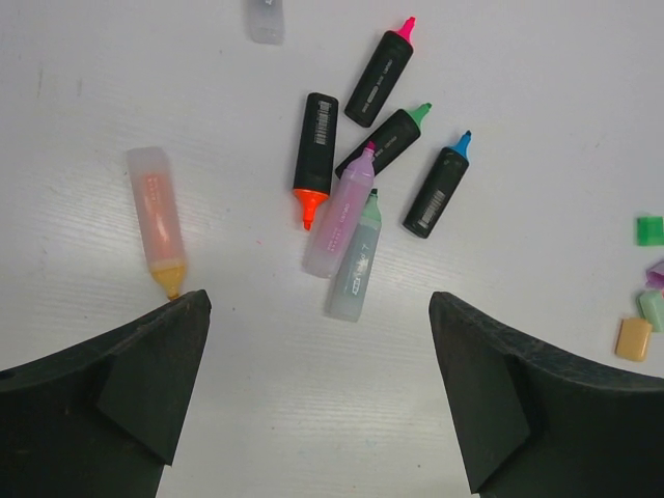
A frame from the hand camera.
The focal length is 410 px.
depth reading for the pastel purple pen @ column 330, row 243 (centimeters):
29.1
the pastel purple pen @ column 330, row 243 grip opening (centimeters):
2.5
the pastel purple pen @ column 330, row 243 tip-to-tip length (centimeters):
10.4
